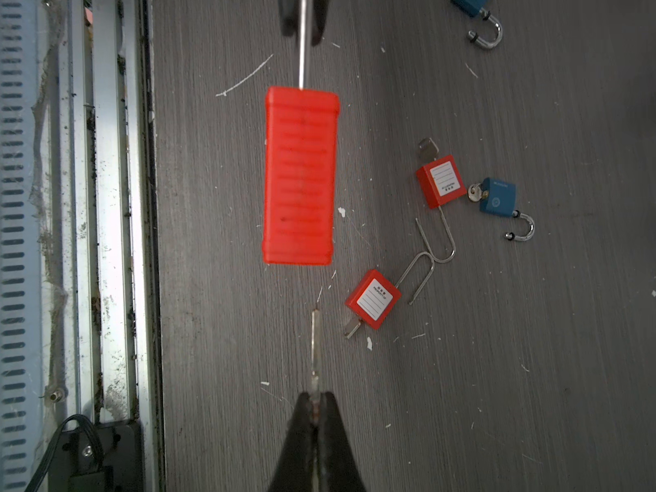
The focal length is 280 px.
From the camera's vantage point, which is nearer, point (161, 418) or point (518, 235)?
point (161, 418)

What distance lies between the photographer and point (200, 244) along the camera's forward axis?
0.277m

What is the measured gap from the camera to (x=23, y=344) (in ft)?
0.771

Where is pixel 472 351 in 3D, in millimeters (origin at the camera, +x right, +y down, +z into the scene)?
(163, 113, 322)

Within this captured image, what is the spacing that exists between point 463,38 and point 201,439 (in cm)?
52.3

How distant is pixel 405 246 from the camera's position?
0.318 m

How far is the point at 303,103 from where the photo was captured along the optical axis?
74mm

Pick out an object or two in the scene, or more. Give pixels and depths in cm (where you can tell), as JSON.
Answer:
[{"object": "aluminium rail", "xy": [110, 213], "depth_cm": 26.2}, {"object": "open blue padlock", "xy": [497, 198], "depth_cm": 33.1}, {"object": "small metal key", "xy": [314, 345]}, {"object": "red padlock", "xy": [299, 174], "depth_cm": 7.6}]

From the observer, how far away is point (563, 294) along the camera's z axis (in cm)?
35.3

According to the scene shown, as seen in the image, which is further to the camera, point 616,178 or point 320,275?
point 616,178

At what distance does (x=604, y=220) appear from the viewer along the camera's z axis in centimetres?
37.5

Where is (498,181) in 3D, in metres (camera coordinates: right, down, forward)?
(0.199, -0.071, 0.335)

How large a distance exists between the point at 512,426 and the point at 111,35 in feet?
1.940

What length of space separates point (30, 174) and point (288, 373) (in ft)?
1.004

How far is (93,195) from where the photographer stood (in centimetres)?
26.6

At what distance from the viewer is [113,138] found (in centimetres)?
26.9

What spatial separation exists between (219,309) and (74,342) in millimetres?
130
